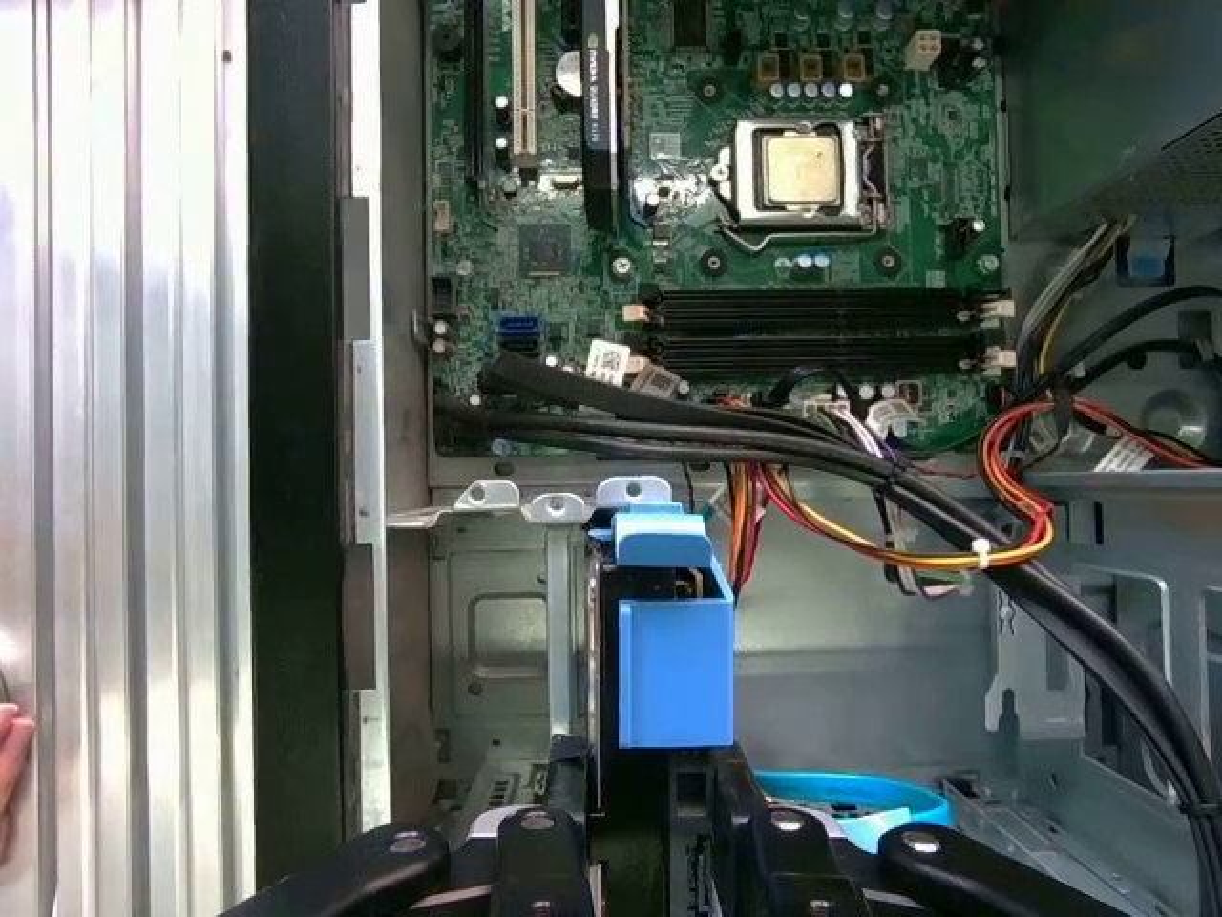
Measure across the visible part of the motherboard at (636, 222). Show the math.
Real span ~ 24.3 cm
Edges: (430, 222), (1001, 222)
Span in pixels = 1001 - 430 = 571 px
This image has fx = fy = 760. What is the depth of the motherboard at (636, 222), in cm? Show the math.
Depth = focal length * real span / span in pixels = 760 * 24.3 / 571 = 32.3 cm
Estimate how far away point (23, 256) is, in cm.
32.9
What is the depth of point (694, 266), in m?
0.317
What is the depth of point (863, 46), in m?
0.321
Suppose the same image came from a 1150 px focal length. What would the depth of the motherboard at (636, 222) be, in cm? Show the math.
Depth = focal length * real span / span in pixels = 1150 * 24.3 / 571 = 48.9 cm
